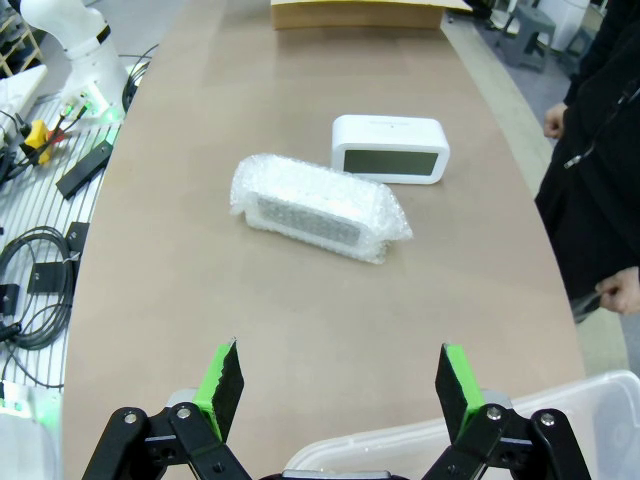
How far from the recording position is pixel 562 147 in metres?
0.54

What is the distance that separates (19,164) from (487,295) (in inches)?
37.90

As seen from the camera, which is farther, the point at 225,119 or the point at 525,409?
the point at 225,119

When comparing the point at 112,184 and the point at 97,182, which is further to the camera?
the point at 97,182

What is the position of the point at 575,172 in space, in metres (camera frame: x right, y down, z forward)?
(0.428, -0.129, 0.492)

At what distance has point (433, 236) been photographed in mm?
407

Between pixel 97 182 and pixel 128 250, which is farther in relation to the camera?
pixel 97 182

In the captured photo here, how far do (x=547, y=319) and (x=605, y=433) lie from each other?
6.24 inches

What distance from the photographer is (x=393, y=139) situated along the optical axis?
0.38 meters

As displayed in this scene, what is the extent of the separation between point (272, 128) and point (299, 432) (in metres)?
0.39

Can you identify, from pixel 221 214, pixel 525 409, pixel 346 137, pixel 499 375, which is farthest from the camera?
pixel 221 214

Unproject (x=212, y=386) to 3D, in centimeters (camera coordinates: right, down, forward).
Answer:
(-3.3, 4.2, 10.3)

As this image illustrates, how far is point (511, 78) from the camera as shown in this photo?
199.0 cm

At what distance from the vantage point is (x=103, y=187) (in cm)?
44.3

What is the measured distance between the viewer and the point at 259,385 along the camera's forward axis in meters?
0.33

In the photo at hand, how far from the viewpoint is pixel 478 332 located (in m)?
0.35

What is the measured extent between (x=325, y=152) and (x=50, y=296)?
528 mm

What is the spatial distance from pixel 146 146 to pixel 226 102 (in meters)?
0.14

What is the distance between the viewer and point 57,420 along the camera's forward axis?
41.5 cm

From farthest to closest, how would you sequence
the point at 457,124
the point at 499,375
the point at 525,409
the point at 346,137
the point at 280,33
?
the point at 280,33
the point at 457,124
the point at 346,137
the point at 499,375
the point at 525,409

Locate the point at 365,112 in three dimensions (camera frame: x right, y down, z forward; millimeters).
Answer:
(66, -201, 505)

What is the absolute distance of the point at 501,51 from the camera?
2.16 m

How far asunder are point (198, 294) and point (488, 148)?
1.437 feet
